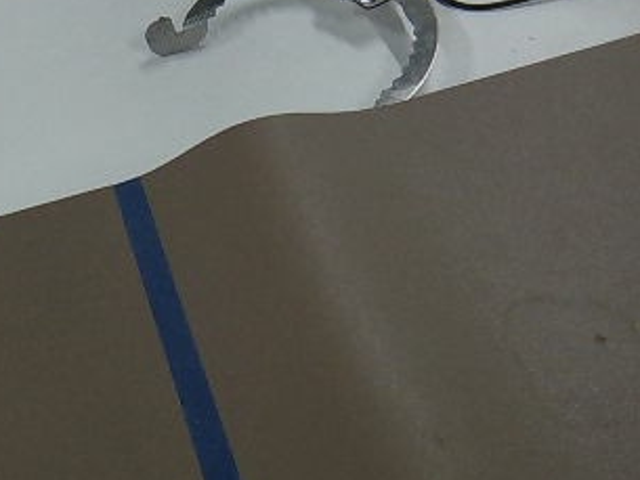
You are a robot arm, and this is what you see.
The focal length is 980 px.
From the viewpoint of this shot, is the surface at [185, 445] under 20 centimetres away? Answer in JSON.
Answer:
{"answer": false}
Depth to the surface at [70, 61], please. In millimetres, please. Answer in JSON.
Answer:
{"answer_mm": 552}
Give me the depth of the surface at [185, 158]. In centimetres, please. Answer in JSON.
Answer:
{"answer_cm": 35}
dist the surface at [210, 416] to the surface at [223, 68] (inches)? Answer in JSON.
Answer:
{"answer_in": 12}
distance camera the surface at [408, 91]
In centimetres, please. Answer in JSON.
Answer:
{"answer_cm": 51}
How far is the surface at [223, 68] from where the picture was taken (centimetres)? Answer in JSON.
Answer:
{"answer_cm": 54}
